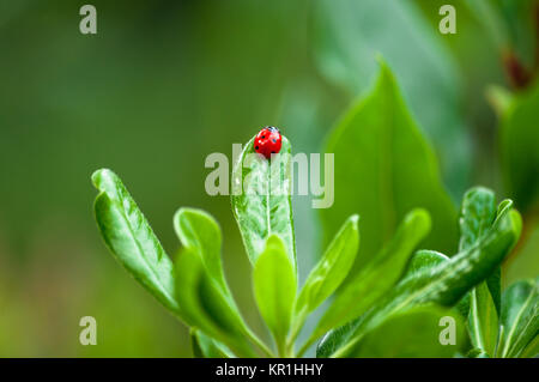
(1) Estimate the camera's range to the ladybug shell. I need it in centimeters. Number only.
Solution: 21.7
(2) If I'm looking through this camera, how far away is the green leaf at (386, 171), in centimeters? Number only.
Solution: 27.9
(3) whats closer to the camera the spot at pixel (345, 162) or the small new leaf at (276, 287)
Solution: small new leaf at (276, 287)
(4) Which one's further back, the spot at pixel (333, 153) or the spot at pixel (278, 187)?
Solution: spot at pixel (333, 153)
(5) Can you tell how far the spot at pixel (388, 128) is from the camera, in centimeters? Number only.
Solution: 27.4
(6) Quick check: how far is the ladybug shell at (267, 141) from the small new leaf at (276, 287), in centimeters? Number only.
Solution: 4.2
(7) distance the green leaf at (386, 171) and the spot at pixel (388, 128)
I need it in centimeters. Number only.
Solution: 1.2
